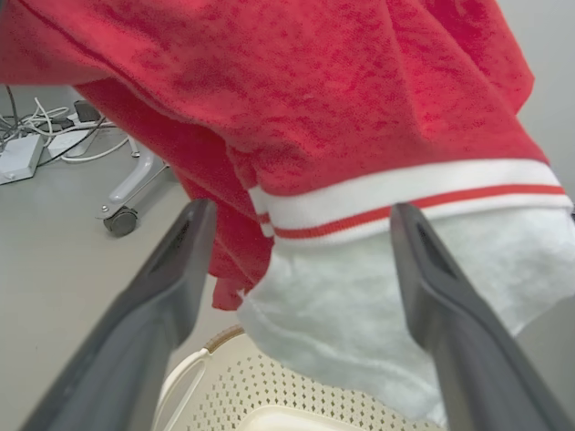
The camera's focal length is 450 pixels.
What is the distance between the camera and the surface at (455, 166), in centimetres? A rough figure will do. Its depth is about 13 centimetres.
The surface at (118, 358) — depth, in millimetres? The camera is 69 millimetres from the surface at (118, 358).
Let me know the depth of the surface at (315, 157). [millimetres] Depth: 125 millimetres.
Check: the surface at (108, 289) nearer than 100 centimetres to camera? yes
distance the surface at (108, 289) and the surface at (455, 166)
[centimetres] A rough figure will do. I'd say 79 centimetres.
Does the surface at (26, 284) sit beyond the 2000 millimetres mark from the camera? no
